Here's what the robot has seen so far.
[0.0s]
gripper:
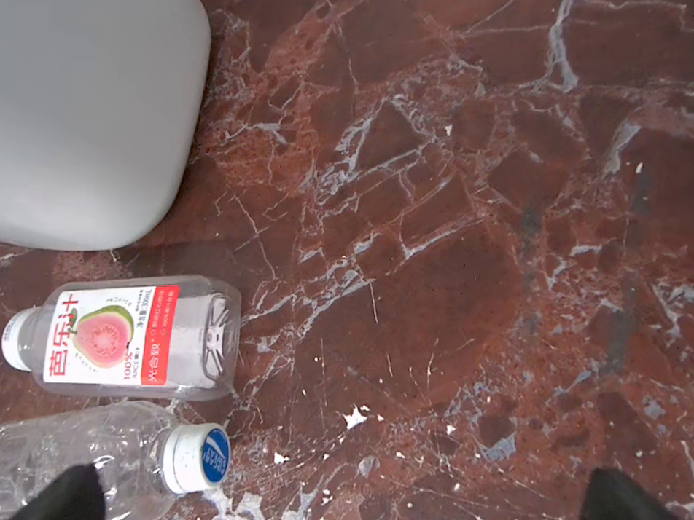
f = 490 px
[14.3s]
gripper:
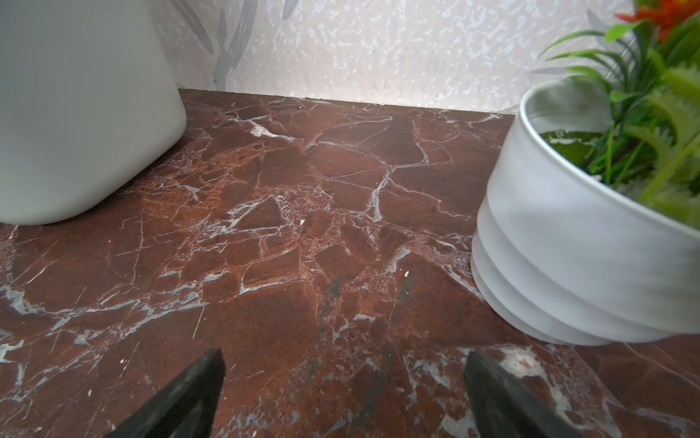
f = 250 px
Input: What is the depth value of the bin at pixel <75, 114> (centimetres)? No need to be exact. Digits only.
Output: 19
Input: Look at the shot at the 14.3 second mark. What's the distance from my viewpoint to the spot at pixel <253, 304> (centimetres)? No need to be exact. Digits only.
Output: 18
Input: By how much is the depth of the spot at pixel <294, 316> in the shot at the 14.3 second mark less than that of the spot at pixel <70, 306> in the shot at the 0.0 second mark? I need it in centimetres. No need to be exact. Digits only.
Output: 13
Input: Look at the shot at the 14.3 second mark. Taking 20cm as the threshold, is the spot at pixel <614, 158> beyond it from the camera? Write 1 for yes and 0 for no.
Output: 0
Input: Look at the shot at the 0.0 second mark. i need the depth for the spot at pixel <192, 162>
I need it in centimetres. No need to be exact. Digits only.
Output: 35
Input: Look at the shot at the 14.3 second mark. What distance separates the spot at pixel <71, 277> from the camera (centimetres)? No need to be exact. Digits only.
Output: 19
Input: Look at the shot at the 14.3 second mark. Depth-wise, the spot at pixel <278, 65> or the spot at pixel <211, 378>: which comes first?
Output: spot at pixel <211, 378>
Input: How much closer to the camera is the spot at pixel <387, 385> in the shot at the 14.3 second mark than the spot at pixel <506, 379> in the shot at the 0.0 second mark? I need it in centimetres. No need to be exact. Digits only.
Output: 11
